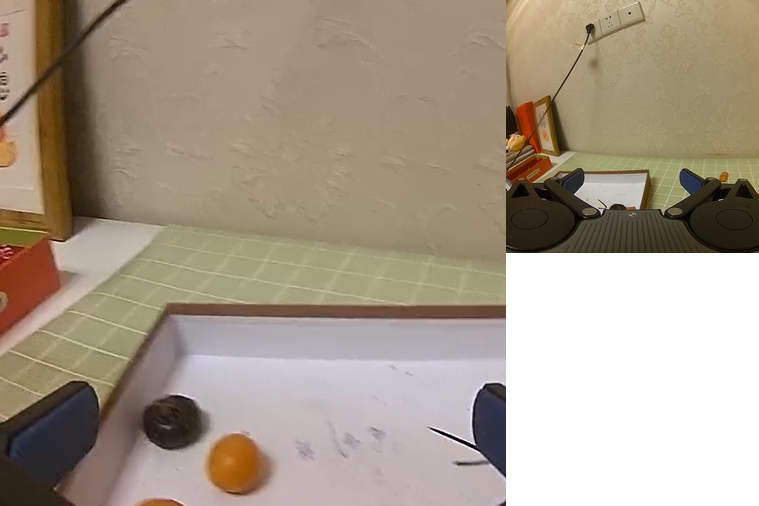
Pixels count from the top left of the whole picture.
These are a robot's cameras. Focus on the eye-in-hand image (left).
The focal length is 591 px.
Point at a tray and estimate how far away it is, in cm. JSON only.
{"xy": [382, 337], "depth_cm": 40.9}
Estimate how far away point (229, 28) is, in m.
0.575
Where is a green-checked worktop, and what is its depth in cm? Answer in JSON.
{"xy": [225, 266], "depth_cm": 56.2}
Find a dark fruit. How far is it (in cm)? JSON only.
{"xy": [170, 421], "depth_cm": 34.3}
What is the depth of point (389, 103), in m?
0.544
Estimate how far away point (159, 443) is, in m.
0.343
